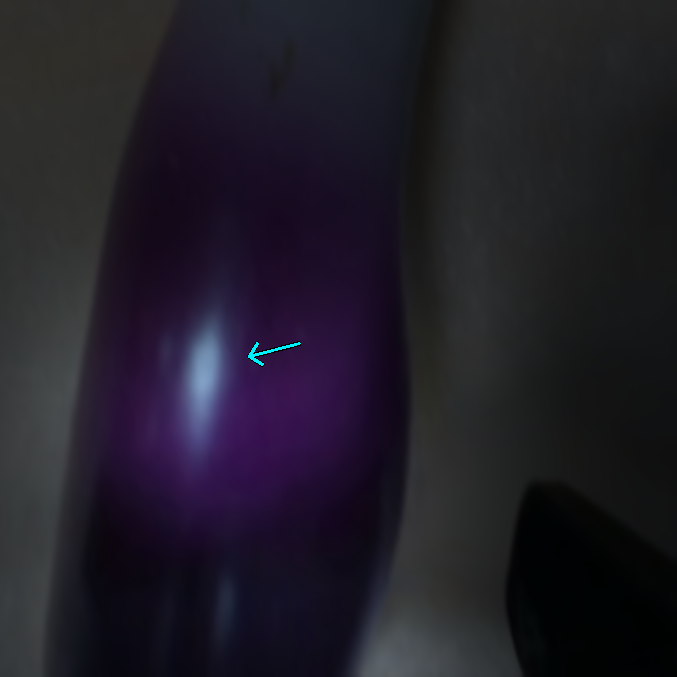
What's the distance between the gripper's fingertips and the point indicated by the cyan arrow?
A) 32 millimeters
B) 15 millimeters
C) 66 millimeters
A
